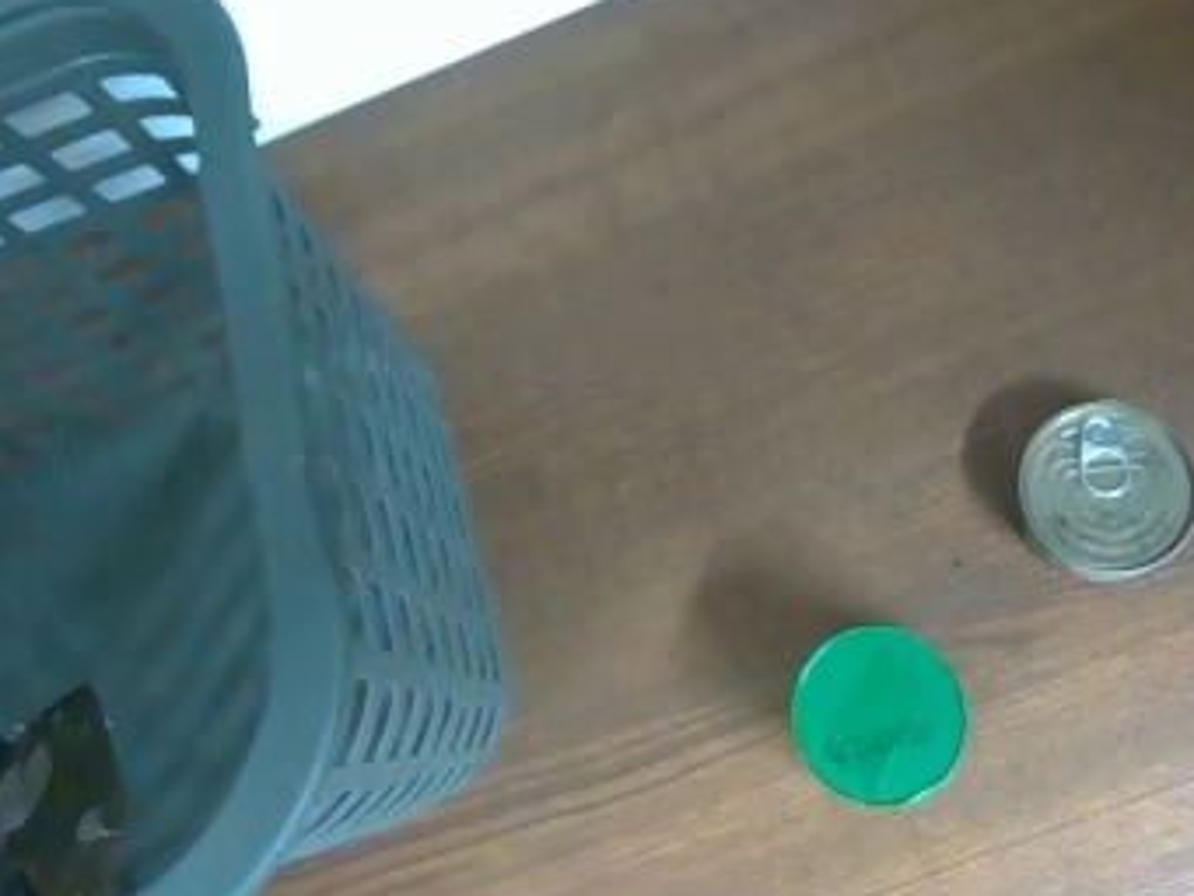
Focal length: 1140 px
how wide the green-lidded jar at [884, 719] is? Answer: Approx. 6.5 centimetres.
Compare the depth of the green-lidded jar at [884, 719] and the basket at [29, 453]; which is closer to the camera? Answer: The green-lidded jar.
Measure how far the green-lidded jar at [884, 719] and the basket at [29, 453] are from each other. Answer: Approx. 45.5 centimetres.
